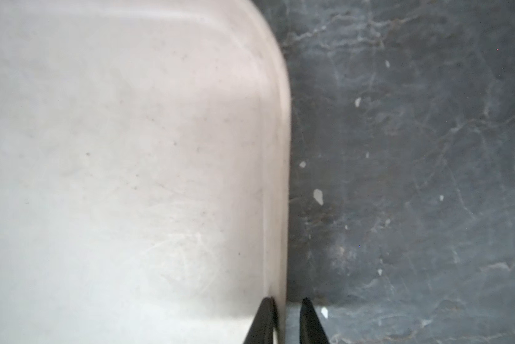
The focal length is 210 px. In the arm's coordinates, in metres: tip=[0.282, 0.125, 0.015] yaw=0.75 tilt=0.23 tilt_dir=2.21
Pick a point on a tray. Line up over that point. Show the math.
Tray: at (129, 160)
Spot straight below the gripper: (290, 295)
Gap right in the picture: about -0.062 m
Gap up in the picture: about 0.061 m
Picture right, in the arm's axes = (cos(yaw), sin(yaw)) = (cos(0.75), sin(0.75)) = (0.732, 0.682)
Picture up, in the arm's axes = (-sin(yaw), cos(yaw)) = (-0.682, 0.732)
Move = gap right * picture right + gap up * picture up = -0.062 * (0.732, 0.682) + 0.061 * (-0.682, 0.732) = (-0.087, 0.002) m
New position = tip + move = (0.282, 0.125) + (-0.087, 0.002) = (0.195, 0.127) m
Length of the move = sqrt((-0.087)^2 + 0.002^2) = 0.087 m
Lined up before moving (within 0.02 m)? 0.087 >= 0.02, so no
